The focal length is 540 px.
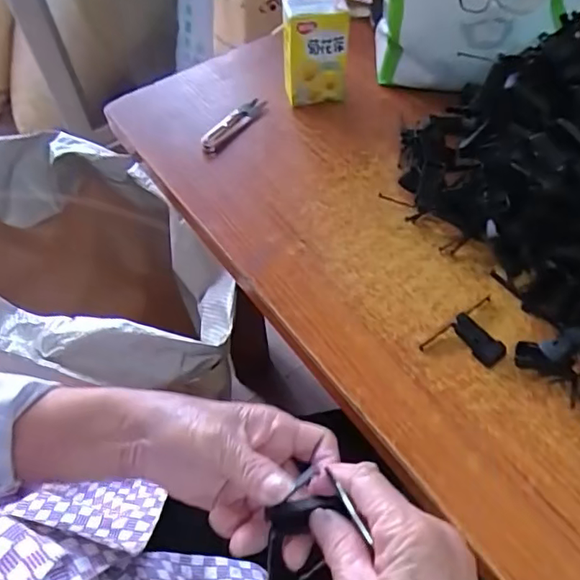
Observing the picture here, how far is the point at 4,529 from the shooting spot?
303 millimetres

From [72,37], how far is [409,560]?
52.83 inches

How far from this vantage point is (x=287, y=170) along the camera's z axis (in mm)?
579

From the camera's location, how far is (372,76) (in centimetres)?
66.4

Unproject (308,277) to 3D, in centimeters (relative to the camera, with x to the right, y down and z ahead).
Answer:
(1.7, -1.2, 49.9)

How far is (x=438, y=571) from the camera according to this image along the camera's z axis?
0.798 feet

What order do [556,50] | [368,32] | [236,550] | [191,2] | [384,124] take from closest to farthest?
[236,550]
[556,50]
[384,124]
[368,32]
[191,2]

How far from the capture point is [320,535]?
291 millimetres

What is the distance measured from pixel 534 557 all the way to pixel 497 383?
12.7cm

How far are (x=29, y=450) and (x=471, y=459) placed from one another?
12.32 inches

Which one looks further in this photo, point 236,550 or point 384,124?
point 384,124

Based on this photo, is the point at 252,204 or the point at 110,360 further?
the point at 252,204

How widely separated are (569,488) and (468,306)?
16.3cm

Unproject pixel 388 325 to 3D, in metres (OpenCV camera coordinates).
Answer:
(0.086, 0.031, 0.471)

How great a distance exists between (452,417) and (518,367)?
0.235ft

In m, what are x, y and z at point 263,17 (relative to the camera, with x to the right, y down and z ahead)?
(-0.043, -0.437, 0.875)

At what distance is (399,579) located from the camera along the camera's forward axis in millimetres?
243

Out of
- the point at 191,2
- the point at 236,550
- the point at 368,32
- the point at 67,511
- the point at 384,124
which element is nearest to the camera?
the point at 236,550

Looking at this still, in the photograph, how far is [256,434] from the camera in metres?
0.336

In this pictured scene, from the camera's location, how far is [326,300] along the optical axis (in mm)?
483

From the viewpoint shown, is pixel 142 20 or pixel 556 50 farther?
pixel 142 20

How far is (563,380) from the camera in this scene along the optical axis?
0.431 m

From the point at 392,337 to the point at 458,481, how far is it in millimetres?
124
